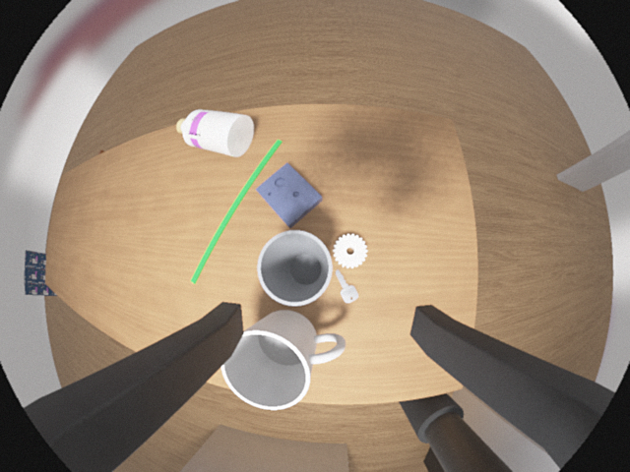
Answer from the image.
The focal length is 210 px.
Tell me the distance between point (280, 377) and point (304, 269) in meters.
0.147 m

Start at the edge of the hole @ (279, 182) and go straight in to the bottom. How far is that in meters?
0.006 m

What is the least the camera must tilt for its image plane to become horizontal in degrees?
11 deg

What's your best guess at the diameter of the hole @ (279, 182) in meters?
0.015 m

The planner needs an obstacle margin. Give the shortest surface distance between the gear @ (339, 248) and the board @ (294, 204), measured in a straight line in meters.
0.057 m

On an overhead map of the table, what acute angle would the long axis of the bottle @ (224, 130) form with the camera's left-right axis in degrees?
23 deg

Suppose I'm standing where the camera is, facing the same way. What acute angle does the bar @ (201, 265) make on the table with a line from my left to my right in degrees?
60 deg

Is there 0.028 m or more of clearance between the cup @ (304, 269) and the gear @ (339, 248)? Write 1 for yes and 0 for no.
0

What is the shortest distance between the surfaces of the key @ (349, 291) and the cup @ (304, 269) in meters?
0.016 m

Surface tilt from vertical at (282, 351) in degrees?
90 deg

